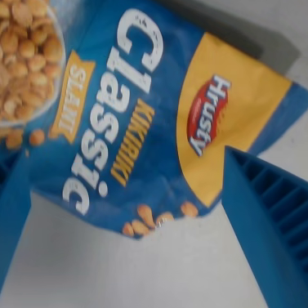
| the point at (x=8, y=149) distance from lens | 12.1 inches |
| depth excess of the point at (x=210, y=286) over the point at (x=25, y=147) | 2.4 inches |
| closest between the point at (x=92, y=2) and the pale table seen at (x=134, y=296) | the point at (x=92, y=2) |
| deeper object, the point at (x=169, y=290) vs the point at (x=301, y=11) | the point at (x=169, y=290) |
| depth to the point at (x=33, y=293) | 14.3 inches |
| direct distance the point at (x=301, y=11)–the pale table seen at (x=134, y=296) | 8.9 inches |
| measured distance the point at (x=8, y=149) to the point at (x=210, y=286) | 7.0 inches |
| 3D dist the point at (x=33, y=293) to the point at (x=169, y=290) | 3.9 inches |
